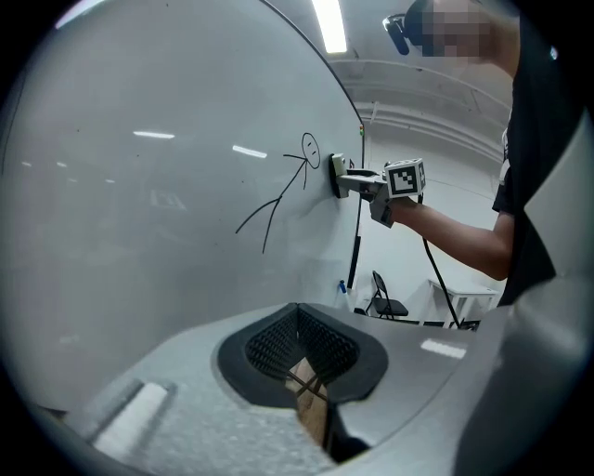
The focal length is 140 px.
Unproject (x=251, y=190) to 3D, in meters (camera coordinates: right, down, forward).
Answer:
(-0.068, -0.068, 0.195)

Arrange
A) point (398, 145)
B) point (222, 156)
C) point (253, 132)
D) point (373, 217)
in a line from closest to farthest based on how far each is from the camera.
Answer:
point (222, 156), point (253, 132), point (373, 217), point (398, 145)

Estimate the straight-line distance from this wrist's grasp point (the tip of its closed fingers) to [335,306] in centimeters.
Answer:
50.0

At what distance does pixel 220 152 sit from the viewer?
0.152m

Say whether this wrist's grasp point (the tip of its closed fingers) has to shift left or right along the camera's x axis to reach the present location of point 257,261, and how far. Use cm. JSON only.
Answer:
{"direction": "left", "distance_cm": 7.3}

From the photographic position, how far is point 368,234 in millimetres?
1803

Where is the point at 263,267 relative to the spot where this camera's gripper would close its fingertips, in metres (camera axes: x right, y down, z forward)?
(-0.066, -0.001, 0.119)

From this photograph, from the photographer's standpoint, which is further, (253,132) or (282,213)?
(282,213)

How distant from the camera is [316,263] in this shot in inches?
14.50

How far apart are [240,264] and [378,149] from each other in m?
2.505

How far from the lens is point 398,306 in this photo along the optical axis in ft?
4.724

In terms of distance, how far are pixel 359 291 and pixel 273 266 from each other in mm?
1994

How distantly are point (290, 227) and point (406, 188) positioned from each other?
0.798 feet

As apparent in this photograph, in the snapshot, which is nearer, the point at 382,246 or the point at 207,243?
the point at 207,243

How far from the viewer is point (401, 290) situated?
65.18 inches

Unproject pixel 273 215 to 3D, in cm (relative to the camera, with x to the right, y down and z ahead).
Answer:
(-4.1, -3.6, 23.3)

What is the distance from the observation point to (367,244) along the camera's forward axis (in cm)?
181.0

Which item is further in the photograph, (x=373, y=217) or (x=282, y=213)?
(x=373, y=217)

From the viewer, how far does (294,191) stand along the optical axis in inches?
10.48

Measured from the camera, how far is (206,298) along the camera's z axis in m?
0.159

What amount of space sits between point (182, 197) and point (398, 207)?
380 mm

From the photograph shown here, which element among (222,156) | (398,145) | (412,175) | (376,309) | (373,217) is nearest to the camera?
(222,156)

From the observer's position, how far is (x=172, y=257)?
0.126 meters

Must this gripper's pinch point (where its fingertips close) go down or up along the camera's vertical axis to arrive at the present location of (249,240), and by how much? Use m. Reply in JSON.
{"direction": "up", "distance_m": 0.048}

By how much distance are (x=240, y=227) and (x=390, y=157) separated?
8.065 ft

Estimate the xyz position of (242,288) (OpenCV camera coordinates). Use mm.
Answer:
(-85, 81, 203)

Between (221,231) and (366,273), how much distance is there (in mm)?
2029
